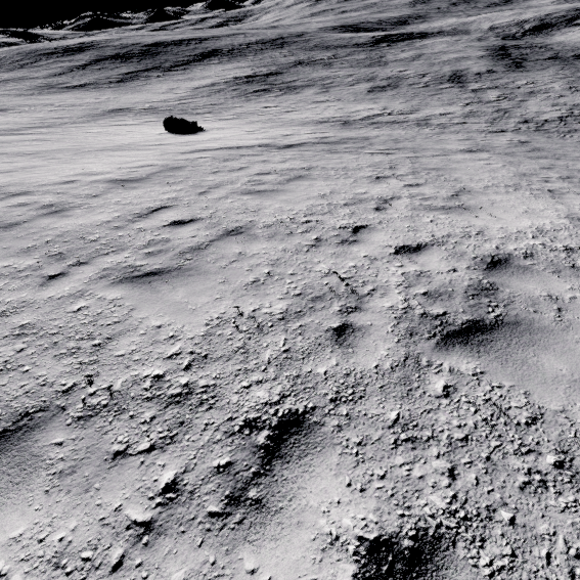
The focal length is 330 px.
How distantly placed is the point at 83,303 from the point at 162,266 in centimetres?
115

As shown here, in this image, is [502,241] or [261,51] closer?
[502,241]

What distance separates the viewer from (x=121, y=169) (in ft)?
33.5

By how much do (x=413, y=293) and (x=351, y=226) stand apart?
221 cm

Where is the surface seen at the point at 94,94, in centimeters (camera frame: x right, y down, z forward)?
(-2305, -2295, 3848)

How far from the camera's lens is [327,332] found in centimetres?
352

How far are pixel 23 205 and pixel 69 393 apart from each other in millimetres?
6545

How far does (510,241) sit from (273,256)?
12.5ft

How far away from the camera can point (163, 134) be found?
57.6ft

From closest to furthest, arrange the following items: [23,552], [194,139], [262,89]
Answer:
[23,552], [194,139], [262,89]

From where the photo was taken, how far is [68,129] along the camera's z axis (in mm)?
19854

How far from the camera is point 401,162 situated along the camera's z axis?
11.2 meters

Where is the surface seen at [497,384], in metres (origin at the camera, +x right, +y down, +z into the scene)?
(1.85, 0.84, 2.95)

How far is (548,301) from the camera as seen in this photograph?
3978 mm

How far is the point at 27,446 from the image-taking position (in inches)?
95.6

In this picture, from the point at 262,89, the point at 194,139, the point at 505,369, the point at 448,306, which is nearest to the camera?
the point at 505,369

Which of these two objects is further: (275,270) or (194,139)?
(194,139)

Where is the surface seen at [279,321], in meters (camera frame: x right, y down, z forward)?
(-0.12, 0.36, 3.68)

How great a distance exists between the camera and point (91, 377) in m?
3.00

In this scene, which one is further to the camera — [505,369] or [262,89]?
[262,89]

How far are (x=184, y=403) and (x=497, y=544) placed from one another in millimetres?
2359

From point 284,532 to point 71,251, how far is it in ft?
17.5

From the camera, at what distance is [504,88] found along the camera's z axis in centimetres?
2862
